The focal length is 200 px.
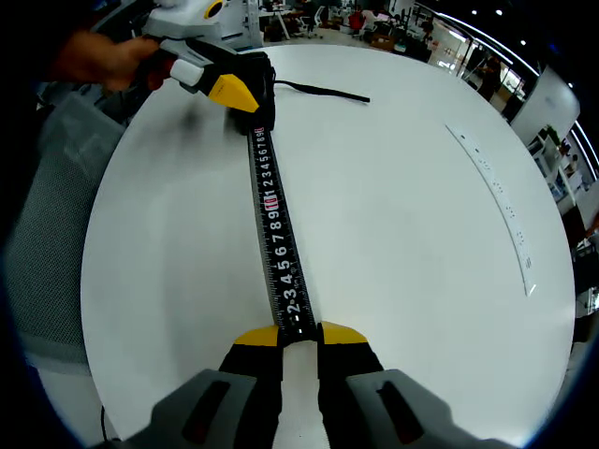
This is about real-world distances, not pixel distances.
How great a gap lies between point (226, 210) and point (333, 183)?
0.312ft

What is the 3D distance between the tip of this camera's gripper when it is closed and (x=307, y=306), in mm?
21

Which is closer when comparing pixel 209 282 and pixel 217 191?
pixel 209 282

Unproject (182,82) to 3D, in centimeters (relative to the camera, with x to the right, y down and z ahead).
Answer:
(-11.4, -14.2, 12.1)

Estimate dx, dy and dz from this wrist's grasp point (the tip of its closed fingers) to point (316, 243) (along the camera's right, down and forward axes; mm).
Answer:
(6, -53, 22)

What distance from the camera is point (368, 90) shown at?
249 millimetres

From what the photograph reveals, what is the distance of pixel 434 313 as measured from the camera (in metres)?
0.12

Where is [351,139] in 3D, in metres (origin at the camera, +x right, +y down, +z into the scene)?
(0.052, -0.100, 0.193)

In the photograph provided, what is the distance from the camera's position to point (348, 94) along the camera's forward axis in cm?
22.5

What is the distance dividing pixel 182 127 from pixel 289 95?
15.5 cm

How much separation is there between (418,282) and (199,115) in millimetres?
323

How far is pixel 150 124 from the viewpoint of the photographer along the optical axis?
22.0 centimetres

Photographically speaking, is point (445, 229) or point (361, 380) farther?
point (445, 229)

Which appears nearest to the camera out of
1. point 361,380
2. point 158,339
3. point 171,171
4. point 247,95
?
point 361,380

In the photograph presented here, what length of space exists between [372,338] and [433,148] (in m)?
0.23

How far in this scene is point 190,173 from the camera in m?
0.17

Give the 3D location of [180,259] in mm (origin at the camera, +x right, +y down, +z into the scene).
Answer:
(-100, 22, 138)

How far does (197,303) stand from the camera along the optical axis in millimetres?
126

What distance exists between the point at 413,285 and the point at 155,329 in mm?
211

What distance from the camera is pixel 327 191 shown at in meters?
0.17

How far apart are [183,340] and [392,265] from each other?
0.563ft

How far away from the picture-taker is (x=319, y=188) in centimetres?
16.6

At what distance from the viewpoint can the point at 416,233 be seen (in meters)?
0.15

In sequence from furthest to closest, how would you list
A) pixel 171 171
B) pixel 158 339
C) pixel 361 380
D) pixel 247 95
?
pixel 171 171 > pixel 247 95 > pixel 158 339 > pixel 361 380

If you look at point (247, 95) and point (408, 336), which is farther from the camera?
point (247, 95)

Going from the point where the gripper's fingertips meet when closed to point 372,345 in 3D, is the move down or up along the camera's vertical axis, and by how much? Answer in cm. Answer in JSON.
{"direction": "down", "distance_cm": 1.9}

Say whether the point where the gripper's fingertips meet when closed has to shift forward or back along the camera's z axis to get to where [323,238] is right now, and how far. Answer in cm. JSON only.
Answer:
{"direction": "forward", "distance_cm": 2.3}
